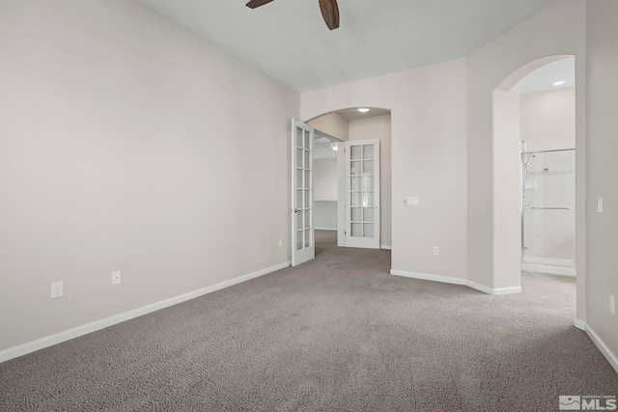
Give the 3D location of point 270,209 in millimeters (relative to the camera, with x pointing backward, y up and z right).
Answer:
(-4355, -59, -580)

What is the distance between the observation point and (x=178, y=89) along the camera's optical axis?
302 cm

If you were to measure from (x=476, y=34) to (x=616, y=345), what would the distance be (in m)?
3.06

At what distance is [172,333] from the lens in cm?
233

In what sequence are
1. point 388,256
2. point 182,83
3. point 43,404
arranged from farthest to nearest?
point 388,256
point 182,83
point 43,404

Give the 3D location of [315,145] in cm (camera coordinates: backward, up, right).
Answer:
(-836, 177, 18)

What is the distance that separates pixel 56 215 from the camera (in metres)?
2.16

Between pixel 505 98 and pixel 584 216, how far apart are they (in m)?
1.62

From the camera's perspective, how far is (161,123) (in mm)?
2863

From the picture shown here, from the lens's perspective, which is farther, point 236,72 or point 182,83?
point 236,72

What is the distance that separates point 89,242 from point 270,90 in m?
3.10

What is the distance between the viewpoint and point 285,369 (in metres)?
1.80

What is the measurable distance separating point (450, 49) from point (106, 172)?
3934mm

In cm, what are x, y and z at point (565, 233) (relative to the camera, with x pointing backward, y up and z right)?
(-433, -41, 388)

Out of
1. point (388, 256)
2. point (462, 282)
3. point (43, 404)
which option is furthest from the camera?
point (388, 256)

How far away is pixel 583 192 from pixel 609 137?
0.57 m

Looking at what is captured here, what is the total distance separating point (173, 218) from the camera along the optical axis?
2.97 metres

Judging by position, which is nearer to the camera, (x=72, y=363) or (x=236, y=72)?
(x=72, y=363)

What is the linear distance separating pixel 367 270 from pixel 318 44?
318 cm

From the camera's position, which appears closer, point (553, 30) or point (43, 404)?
point (43, 404)

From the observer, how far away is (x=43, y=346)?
2.10 meters

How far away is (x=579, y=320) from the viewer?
2.39m

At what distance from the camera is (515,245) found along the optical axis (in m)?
3.32
